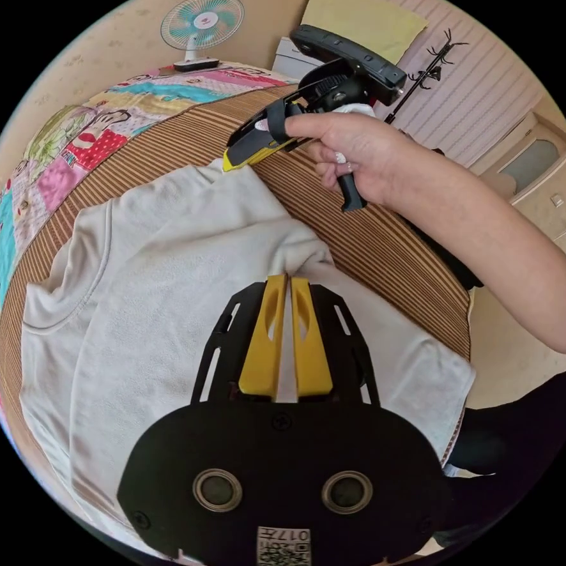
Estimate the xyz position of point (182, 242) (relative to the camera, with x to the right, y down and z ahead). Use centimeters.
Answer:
(-10.9, -4.4, 17.7)

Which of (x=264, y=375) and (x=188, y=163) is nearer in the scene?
(x=264, y=375)

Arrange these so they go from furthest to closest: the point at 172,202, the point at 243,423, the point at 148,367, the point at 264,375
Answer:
the point at 172,202 > the point at 148,367 > the point at 264,375 > the point at 243,423

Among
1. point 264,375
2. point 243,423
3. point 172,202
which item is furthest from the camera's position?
point 172,202

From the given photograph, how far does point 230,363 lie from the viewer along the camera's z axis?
7.1cm

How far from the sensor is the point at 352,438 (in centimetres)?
4.0

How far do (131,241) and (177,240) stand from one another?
6.4cm

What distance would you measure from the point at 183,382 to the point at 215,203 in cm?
19.8

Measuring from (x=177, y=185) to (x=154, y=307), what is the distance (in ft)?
0.514

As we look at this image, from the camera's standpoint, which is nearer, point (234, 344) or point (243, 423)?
point (243, 423)

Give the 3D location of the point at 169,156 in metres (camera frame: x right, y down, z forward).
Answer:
(-0.191, -0.209, 0.222)

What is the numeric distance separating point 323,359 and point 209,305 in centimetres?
12.7

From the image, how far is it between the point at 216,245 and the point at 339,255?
6.89 inches

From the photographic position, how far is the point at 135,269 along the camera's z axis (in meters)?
0.157

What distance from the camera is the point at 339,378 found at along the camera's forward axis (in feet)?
0.212

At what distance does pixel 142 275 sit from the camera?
0.512 ft

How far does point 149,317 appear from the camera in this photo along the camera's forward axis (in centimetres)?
15.1

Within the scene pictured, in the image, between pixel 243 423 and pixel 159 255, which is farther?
pixel 159 255

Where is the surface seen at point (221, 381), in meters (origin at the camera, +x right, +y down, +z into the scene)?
(-0.025, 0.039, 0.064)

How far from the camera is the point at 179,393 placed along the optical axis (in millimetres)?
132

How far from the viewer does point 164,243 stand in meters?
0.174

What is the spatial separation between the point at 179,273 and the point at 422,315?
1.287 ft

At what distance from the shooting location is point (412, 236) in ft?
1.021
